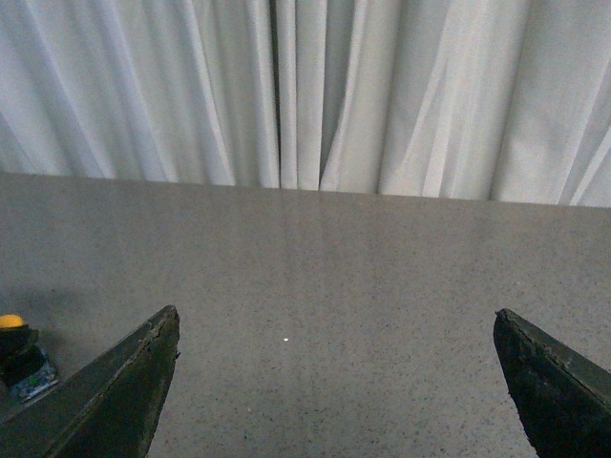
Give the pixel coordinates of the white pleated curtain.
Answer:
[382, 94]
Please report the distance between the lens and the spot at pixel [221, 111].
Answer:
About 646 mm from the camera.
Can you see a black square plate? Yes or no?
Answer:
No.
